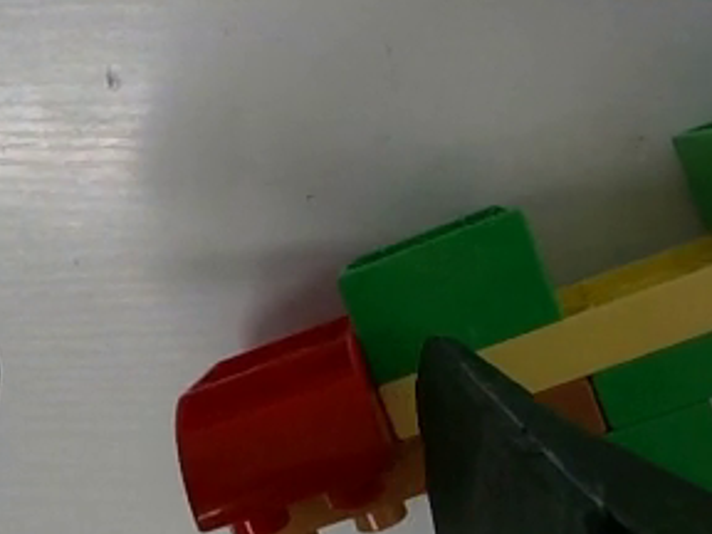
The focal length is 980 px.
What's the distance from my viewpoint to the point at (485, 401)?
4.6 in
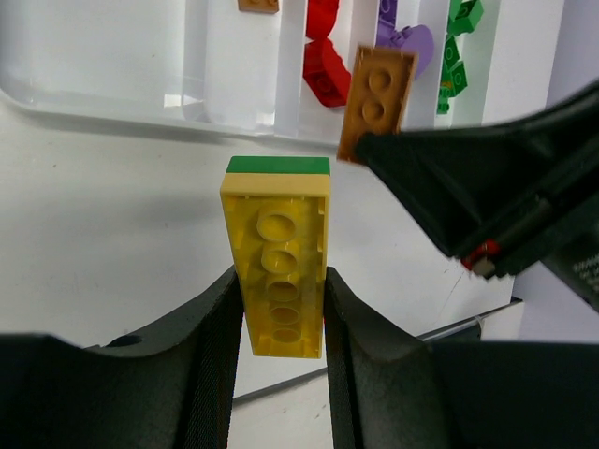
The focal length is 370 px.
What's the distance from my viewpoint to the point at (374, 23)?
12.6 in
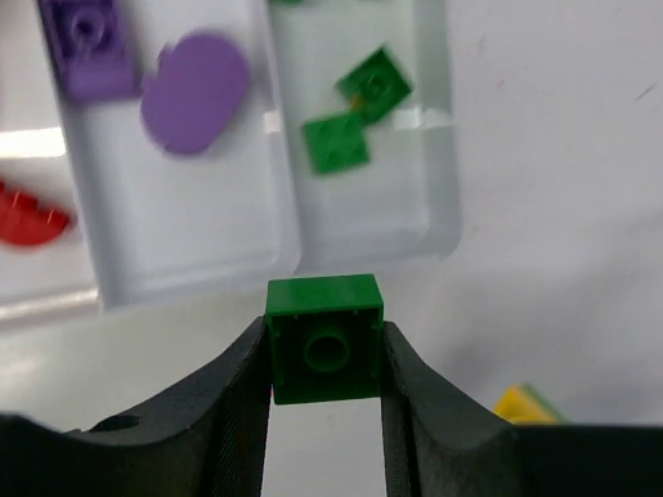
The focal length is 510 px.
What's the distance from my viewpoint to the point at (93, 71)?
9.7 in
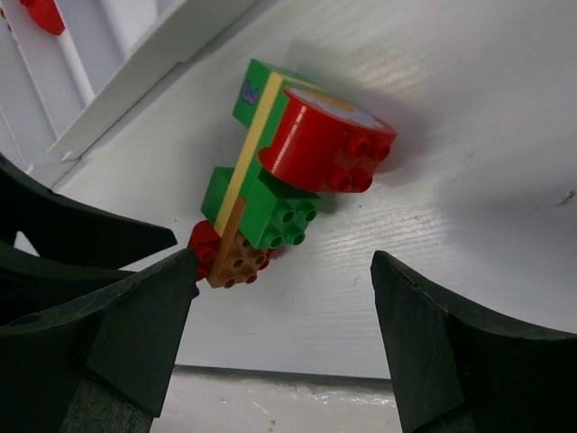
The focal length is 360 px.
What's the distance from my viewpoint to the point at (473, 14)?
5.7 in
